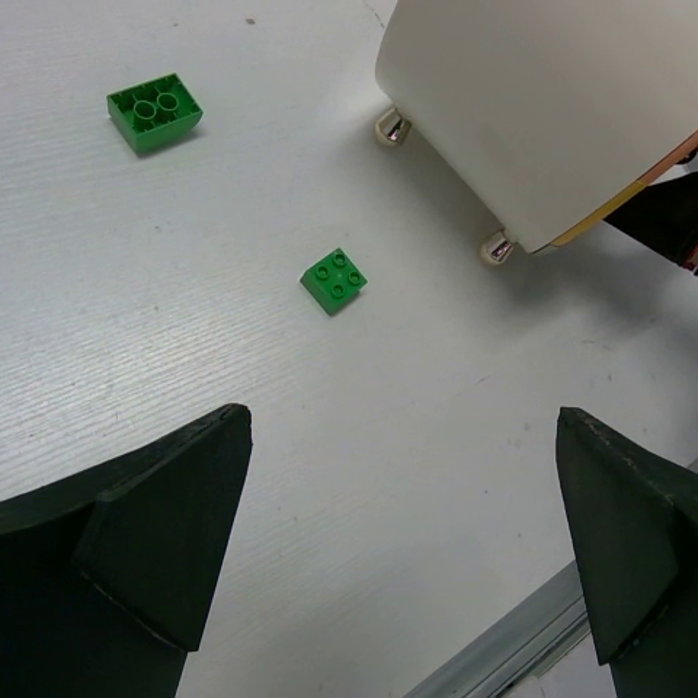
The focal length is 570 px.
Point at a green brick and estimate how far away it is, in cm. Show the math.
Location: (156, 112)
Edge pixels: (118, 127), (192, 98)
Apparent span = sqrt((192 - 118)^2 + (127 - 98)^2) = 79 px
Real span: about 5.1 cm
Depth = focal length * real span / apparent span = 570 * 5.1 / 79 = 36.8 cm
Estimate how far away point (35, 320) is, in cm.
32.8
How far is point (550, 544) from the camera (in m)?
0.434
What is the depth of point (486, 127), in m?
0.340
